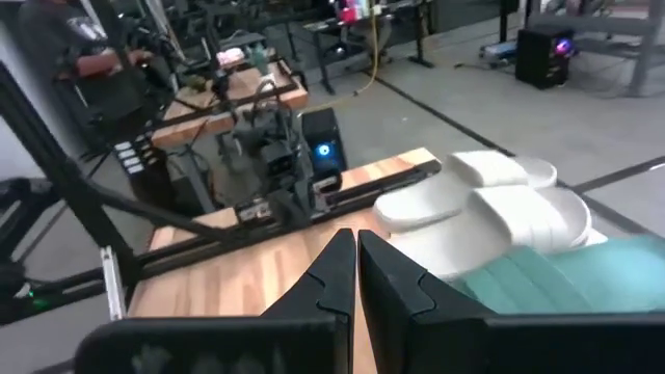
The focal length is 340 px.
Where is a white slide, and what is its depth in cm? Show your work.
Position in the image: (428, 202)
Edges: (374, 209), (536, 159)
Size in pixels = sqrt((536 - 374)**2 + (209 - 159)**2) = 170 px
Real size ~ 24.5 cm
Depth = focal length * real size / size in pixels = 340 * 24.5 / 170 = 49.0 cm
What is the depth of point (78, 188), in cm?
60.4
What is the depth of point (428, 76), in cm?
412.3
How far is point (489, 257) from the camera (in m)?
0.368
